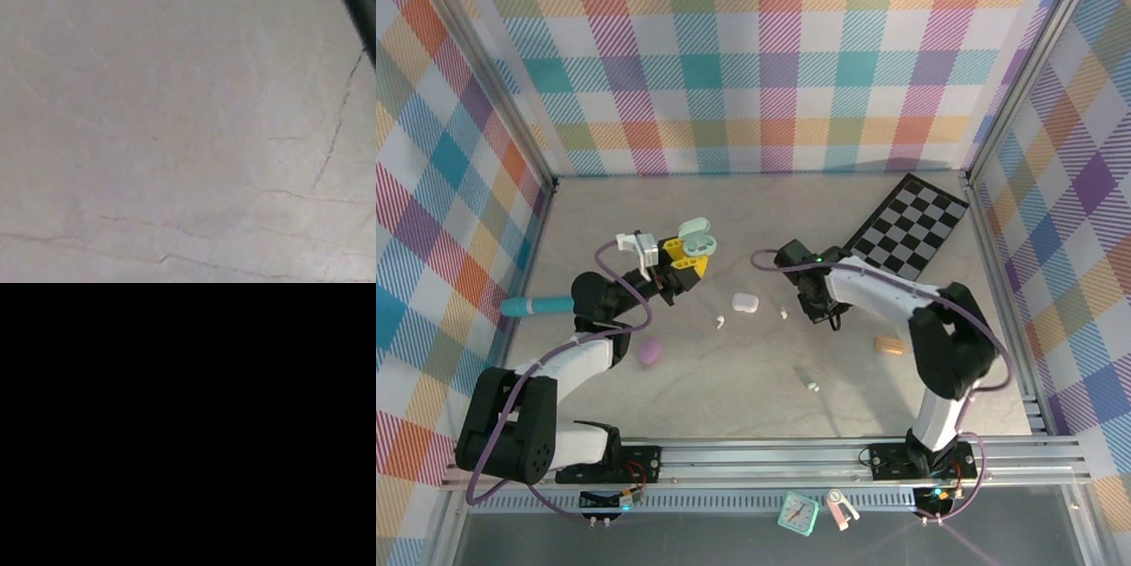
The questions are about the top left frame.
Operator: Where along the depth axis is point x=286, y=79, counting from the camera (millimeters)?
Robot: Approximately 175 mm.
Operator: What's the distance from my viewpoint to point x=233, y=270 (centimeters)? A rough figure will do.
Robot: Approximately 18 cm.
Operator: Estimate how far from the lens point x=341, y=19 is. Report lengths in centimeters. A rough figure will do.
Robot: Approximately 18 cm.
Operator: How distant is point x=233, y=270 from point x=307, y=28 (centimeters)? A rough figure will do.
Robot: Approximately 7 cm.
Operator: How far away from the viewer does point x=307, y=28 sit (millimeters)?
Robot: Approximately 175 mm.
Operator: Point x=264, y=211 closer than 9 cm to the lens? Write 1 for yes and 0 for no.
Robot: 0
